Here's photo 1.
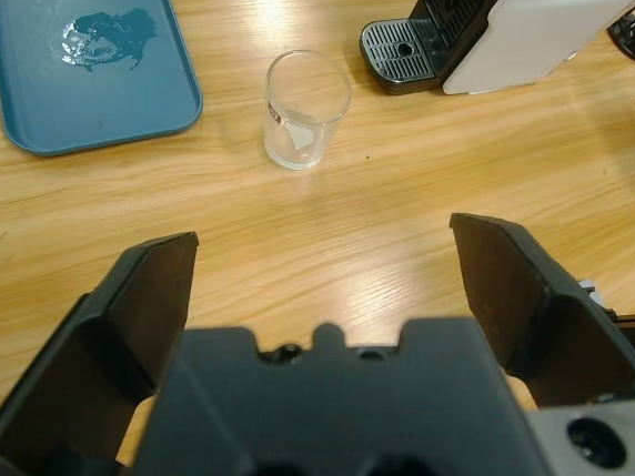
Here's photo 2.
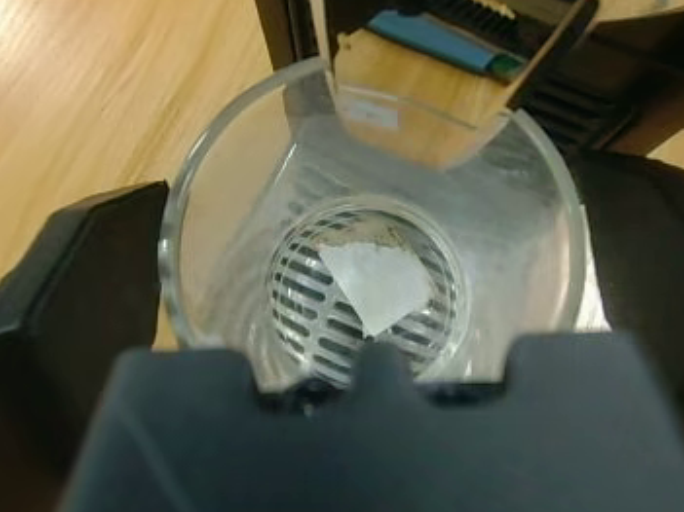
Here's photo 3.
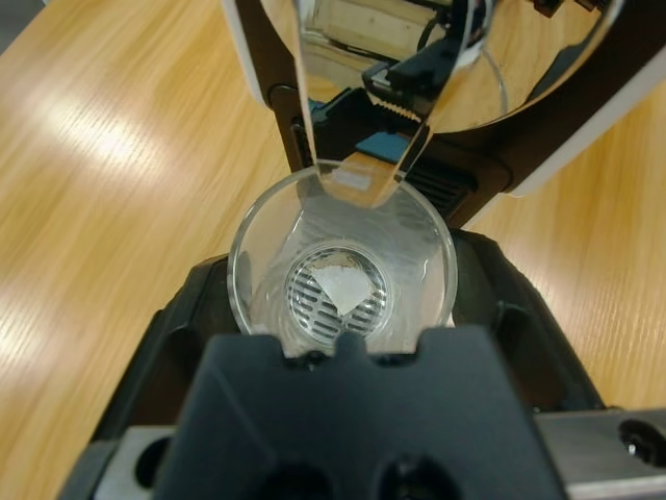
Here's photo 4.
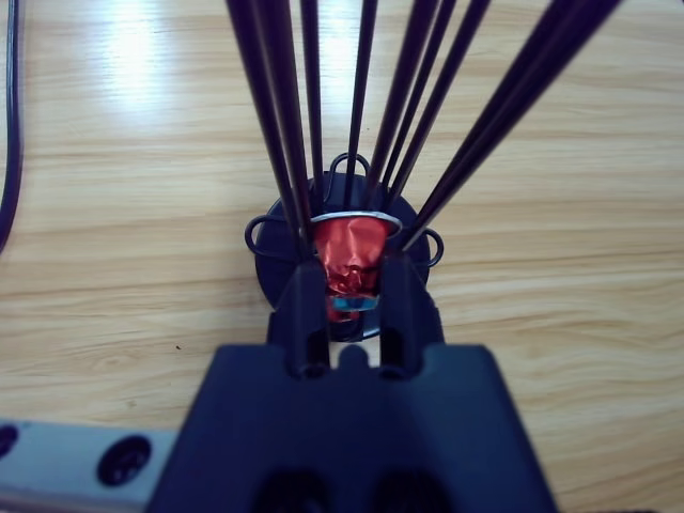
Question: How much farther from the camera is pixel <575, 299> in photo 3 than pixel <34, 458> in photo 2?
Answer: 5.3 in

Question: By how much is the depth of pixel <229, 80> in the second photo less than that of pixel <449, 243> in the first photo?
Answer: 5.8 in

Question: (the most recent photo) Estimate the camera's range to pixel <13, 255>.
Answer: 7.2 in

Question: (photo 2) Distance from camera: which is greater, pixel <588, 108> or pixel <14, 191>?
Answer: Pixel <14, 191>

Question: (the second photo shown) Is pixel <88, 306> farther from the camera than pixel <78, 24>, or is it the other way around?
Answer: Pixel <78, 24>

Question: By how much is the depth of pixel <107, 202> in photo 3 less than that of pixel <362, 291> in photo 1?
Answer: 4.3 in

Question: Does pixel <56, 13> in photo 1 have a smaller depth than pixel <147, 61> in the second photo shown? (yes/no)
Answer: No

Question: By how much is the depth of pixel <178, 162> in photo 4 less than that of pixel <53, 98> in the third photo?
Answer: 1.4 in

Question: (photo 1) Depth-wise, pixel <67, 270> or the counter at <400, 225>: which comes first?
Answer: Pixel <67, 270>

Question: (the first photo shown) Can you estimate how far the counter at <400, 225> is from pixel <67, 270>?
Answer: 12.4 in

